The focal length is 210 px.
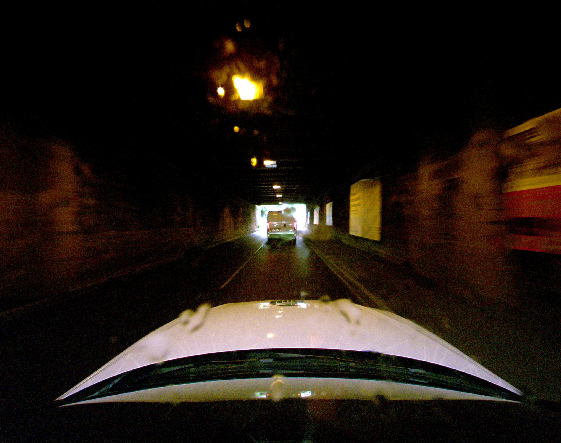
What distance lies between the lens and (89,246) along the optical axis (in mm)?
5552

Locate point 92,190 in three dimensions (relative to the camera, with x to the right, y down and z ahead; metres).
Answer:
(-5.19, -0.79, 5.68)

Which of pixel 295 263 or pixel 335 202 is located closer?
pixel 295 263

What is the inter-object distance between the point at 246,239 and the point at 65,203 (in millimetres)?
12405

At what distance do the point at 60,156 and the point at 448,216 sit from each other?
8862mm

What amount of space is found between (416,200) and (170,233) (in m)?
9.51

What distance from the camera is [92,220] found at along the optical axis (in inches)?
224

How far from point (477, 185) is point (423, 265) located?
2202 millimetres

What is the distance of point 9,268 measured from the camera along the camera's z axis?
3.93 meters

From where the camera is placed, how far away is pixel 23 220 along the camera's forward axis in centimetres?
420

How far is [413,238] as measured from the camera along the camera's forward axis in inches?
219

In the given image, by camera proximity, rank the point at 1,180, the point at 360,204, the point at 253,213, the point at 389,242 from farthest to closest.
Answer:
the point at 253,213 > the point at 360,204 > the point at 389,242 > the point at 1,180

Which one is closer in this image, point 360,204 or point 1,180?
point 1,180

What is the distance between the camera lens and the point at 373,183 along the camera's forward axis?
26.4 feet

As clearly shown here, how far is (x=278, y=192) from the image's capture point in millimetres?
22644

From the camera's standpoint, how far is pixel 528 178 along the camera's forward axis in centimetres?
294

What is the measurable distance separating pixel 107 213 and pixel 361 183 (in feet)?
30.5

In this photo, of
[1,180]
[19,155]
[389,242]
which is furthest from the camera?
[389,242]

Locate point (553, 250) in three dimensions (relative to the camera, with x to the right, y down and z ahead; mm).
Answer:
(3353, 372, 2613)

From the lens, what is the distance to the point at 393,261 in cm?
635

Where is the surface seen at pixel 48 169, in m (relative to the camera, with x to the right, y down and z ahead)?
(-5.25, -1.11, 4.67)

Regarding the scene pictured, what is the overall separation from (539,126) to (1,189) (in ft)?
28.7
